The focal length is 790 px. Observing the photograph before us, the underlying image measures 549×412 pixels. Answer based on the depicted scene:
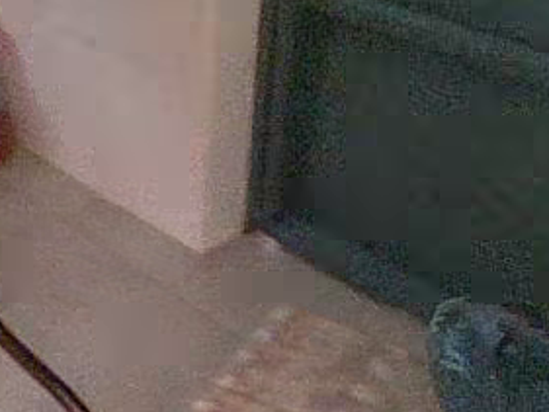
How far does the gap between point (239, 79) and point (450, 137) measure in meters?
0.290

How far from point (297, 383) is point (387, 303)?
0.658ft

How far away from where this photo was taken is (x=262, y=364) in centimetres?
106.5

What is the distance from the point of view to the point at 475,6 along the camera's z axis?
35.65 inches

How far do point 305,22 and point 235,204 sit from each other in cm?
30.9

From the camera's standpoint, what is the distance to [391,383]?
1055mm

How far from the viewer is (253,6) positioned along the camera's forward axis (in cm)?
104.4

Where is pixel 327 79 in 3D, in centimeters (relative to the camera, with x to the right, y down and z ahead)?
(6.6, -16.5, 107.4)

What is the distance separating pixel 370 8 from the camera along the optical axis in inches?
38.74

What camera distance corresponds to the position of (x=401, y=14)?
962 millimetres

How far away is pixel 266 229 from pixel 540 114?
18.88 inches

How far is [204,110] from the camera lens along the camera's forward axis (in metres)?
1.078

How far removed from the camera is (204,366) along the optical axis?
1054mm

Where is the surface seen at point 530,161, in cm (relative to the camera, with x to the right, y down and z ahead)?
(28.5, -4.8, 94.6)

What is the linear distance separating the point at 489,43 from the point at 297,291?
0.451 m

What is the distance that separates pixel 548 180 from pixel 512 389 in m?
0.902

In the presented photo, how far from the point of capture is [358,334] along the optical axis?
1.122 meters

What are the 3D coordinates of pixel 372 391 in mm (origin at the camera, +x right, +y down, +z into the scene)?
(125, 243, 1041)
